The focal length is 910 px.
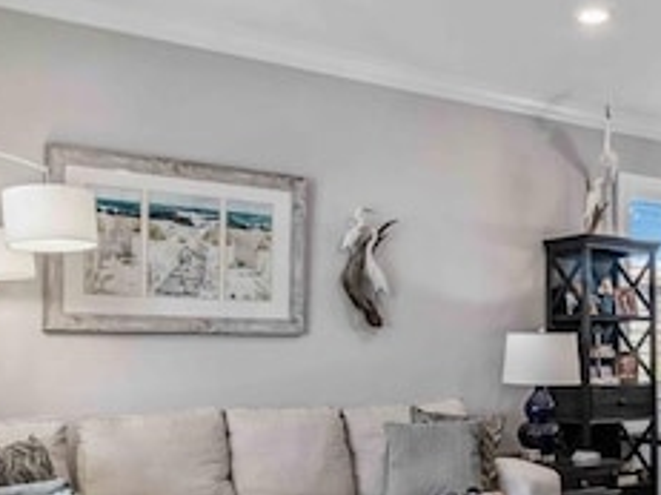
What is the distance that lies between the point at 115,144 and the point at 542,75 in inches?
92.1

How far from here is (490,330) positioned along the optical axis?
17.6 ft

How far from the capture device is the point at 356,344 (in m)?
4.92

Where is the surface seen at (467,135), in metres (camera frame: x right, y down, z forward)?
(0.83, -0.64, 5.43)

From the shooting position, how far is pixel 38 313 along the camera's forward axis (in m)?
4.22

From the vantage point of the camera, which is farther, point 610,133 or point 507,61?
point 610,133

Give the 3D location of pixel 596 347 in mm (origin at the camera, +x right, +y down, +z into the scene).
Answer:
(1654, 617, 5436)

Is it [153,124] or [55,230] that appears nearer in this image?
[55,230]

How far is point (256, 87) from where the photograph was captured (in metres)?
4.82

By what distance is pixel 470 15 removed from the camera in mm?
4356

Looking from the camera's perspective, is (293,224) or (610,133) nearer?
(293,224)

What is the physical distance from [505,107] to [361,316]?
5.36 ft

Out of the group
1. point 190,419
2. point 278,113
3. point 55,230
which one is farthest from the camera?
point 278,113

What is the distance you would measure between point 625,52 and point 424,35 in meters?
1.06

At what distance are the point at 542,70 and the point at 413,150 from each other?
32.9 inches

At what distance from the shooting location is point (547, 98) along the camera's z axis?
5580 mm

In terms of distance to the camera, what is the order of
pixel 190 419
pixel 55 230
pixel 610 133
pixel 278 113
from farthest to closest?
pixel 610 133 > pixel 278 113 > pixel 190 419 > pixel 55 230

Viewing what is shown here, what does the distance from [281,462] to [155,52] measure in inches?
79.3

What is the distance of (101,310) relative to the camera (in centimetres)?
431

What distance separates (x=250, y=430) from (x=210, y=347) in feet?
1.78

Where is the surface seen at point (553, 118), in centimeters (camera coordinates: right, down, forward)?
(142, -80, 574)

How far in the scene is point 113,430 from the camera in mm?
3941

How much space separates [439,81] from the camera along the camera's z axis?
5.29 metres
